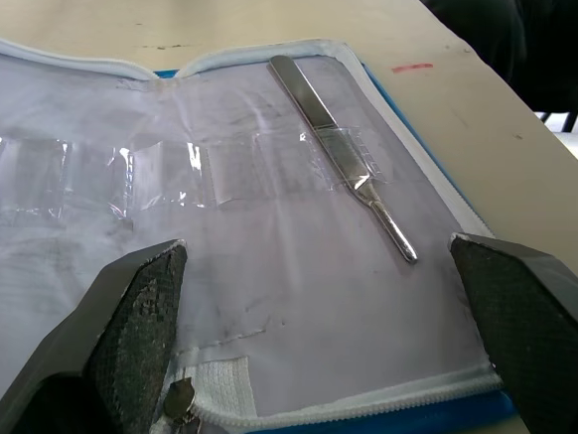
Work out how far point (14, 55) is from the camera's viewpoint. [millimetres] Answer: 165 millimetres
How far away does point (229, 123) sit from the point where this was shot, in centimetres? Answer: 14.1 centimetres
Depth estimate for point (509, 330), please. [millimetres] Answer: 73 millimetres
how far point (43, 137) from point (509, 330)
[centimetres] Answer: 13.9 centimetres
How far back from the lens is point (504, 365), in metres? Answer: 0.074 metres
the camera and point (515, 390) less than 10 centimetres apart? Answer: Yep
